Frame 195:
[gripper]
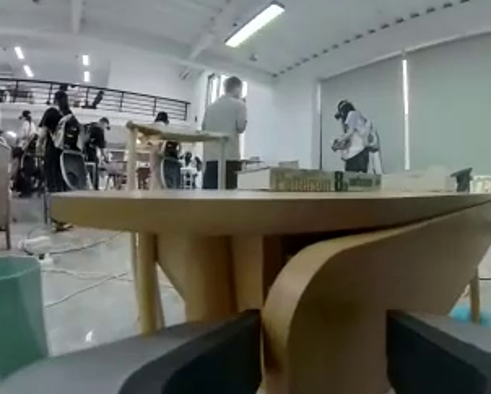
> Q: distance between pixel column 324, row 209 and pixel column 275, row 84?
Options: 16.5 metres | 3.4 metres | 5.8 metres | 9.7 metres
5.8 metres
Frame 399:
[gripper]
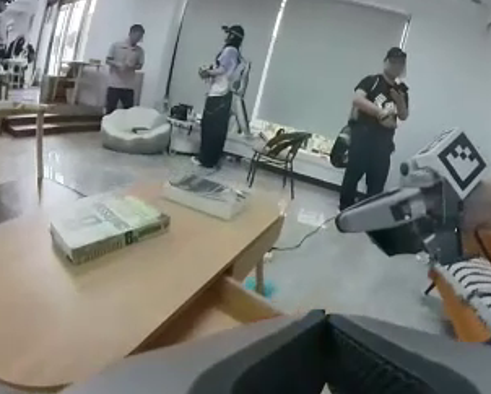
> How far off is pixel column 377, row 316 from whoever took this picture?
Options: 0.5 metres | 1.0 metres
1.0 metres
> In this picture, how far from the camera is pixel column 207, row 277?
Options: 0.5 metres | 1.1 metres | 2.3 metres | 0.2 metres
0.5 metres
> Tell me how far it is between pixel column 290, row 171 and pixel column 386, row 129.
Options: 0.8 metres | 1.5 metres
1.5 metres
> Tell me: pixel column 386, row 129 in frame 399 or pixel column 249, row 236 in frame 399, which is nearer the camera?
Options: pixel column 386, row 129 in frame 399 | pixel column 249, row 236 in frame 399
pixel column 249, row 236 in frame 399
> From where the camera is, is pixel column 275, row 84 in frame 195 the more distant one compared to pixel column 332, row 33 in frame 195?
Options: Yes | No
Yes
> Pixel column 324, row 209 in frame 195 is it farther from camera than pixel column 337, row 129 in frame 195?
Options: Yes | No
No
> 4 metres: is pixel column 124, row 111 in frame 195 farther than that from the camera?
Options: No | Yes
Yes
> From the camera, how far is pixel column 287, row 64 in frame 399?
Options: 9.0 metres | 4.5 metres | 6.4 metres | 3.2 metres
3.2 metres
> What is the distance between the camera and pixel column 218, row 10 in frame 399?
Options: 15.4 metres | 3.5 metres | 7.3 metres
3.5 metres
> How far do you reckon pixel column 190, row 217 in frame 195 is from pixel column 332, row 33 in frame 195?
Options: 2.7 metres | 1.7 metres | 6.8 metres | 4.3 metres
4.3 metres
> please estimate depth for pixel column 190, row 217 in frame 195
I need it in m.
0.1 metres
